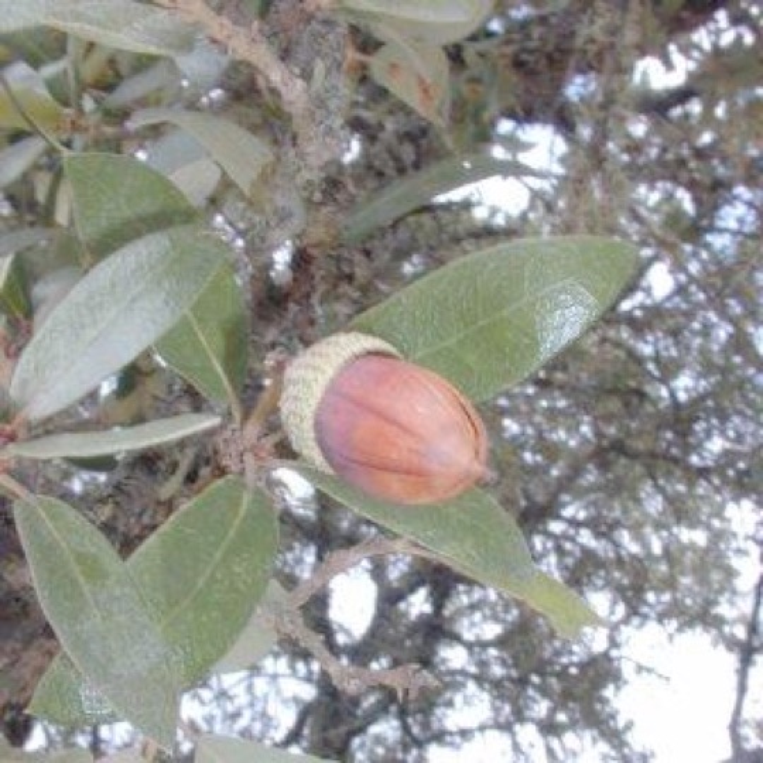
**What's the distance to the acorn cap seen at column 317, row 383 from the camera position in centimeters?**
24.2 cm

**Let me know the depth of the acorn seen at column 382, row 421. In centimeters, please.**
23.8 cm

**For this image, determine the depth of the point at column 482, row 369. In centimeters, please.**
26.0 cm

